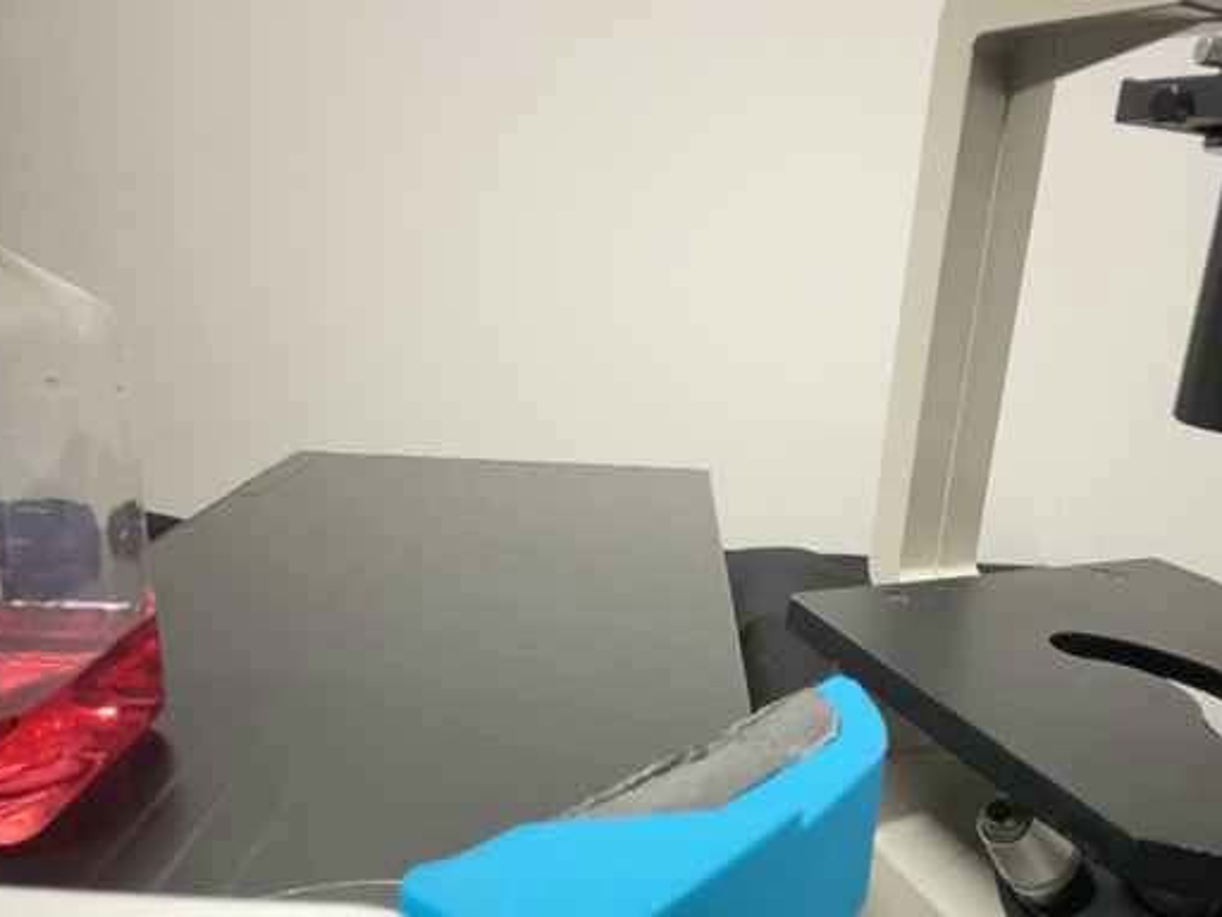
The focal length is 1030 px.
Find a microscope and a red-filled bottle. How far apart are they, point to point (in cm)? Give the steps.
Microscope: at (1182, 870), depth ≈ 22.8 cm
Red-filled bottle: at (63, 638), depth ≈ 24.9 cm
Offset in the image plane ≈ 26.1 cm
Depth offset = 24.9 - 22.8 = 2.1 cm
Total distance = √(offset in the image plane² + depth offset²) = √(26.1² + 2.1²) = 26.2 cm
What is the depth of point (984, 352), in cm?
40.3
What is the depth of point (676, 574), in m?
0.452
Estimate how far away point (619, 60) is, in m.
0.902
